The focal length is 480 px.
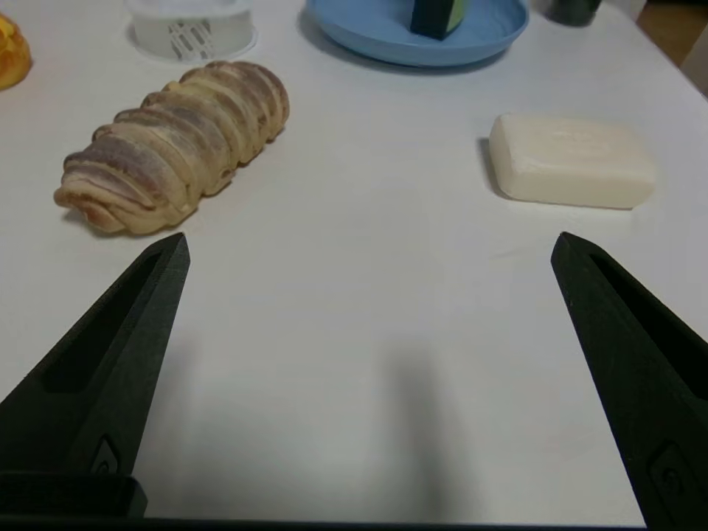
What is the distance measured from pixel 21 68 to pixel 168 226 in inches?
8.17

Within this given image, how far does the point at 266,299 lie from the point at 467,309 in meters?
0.096

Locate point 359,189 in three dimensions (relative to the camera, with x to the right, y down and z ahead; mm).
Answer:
(3, -46, 287)

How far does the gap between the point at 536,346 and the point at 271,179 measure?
0.171 meters

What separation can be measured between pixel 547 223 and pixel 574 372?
10.0 cm

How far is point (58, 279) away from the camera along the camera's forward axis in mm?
220

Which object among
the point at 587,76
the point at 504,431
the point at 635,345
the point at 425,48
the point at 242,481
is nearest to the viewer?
the point at 635,345

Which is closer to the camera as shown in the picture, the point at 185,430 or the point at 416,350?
the point at 185,430

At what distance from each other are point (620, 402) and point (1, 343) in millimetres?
226

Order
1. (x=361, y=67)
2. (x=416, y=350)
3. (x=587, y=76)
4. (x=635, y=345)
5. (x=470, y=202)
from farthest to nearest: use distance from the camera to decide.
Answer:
(x=587, y=76), (x=361, y=67), (x=470, y=202), (x=416, y=350), (x=635, y=345)

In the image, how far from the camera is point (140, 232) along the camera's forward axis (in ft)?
0.777

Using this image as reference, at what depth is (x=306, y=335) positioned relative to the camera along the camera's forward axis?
21.3cm

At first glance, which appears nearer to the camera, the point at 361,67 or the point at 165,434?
the point at 165,434

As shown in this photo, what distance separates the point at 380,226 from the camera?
266 millimetres

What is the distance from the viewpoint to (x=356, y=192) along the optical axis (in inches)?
11.21

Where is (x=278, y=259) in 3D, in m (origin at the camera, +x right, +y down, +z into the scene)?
(-0.039, -0.003, 0.243)

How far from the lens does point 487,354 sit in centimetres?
21.6

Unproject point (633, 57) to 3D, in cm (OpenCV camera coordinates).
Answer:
(25.8, -19.3, 45.5)

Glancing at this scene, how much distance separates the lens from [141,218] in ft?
0.754

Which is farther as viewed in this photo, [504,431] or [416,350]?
[416,350]

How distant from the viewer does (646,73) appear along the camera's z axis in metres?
0.435

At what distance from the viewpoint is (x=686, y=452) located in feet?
0.236

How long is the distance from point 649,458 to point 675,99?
421 millimetres
